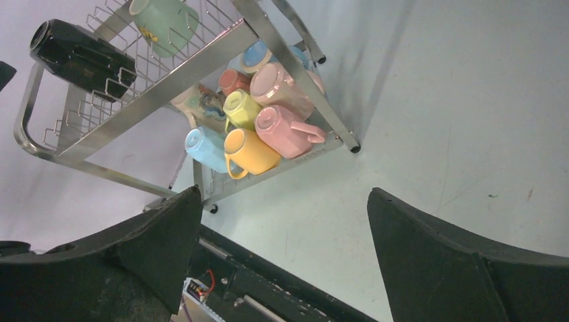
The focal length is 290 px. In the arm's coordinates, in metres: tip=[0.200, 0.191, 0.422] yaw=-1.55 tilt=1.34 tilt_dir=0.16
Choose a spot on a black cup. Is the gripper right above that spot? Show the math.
Black cup: pixel (80, 57)
Where the gripper would land: (411, 258)
Offset right in the picture ≈ -0.324 m
Offset up in the picture ≈ 0.246 m
Picture right, in the arm's axes = (cos(yaw), sin(yaw)) = (cos(-1.55), sin(-1.55)) = (0.021, -1.000)
Picture up, in the arm's axes = (-sin(yaw), cos(yaw)) = (1.000, 0.021)
Move = offset right · picture right + offset up · picture up = -0.324 · (0.021, -1.000) + 0.246 · (1.000, 0.021) = (0.239, 0.329) m
Target = tip + move = (0.200, 0.191) + (0.239, 0.329) = (0.439, 0.520) m
Length of the move = √(0.239² + 0.329²) = 0.407 m
Lined up (within 0.02 m)? 0.407 ≥ 0.02, so no
